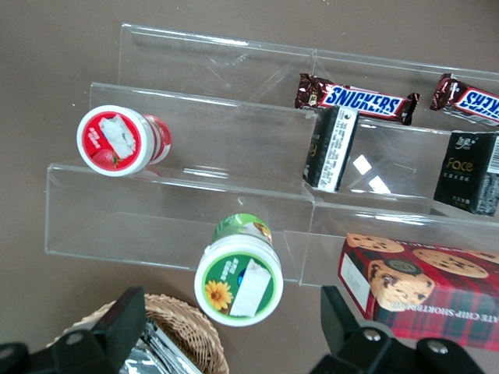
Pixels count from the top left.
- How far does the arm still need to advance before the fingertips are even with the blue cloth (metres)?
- not in this picture
- my fingertips and the green gum at <239, 276>, less than 0.016 meters apart?
- no
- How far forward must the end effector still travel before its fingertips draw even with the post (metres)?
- no post visible
